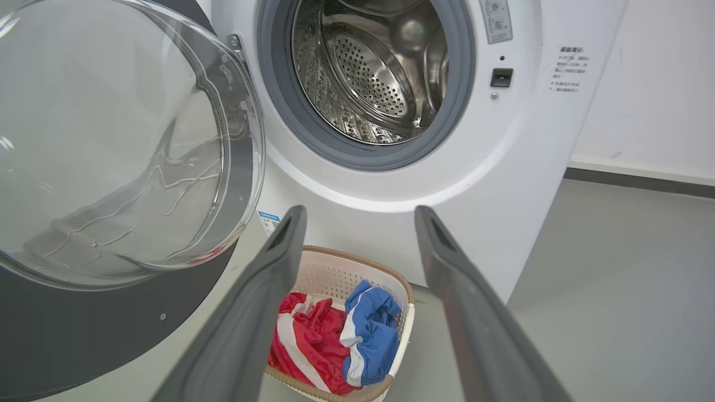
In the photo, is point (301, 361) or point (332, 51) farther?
point (332, 51)

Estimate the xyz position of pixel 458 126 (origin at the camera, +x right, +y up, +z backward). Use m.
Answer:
(0.147, 0.102, -0.392)

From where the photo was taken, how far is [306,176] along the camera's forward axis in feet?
1.89

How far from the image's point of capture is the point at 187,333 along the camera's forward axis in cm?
61.0

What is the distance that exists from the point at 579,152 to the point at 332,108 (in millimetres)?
786

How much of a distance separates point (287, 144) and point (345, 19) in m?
0.41

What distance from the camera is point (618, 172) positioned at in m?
0.83

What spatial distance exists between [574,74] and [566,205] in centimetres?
69.4

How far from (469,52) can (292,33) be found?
0.30m

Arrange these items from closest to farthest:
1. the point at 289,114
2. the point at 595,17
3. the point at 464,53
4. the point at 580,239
the point at 595,17, the point at 464,53, the point at 289,114, the point at 580,239

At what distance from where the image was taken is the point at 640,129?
75.5 centimetres

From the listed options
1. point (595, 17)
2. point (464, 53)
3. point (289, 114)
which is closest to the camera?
point (595, 17)

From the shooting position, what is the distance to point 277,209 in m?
0.67

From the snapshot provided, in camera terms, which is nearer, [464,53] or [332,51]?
[464,53]

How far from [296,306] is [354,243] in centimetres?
18.0

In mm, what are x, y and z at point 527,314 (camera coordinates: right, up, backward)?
(369, -249, -580)

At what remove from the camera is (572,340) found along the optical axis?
20.87 inches

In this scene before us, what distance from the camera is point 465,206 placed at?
0.44 m

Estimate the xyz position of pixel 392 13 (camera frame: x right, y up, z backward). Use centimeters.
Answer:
(9.3, 44.9, -66.4)

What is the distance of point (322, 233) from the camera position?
0.66 metres

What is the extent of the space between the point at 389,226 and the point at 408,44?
47.3cm

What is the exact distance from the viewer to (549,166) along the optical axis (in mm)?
354

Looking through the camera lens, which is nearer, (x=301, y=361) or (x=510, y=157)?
(x=510, y=157)
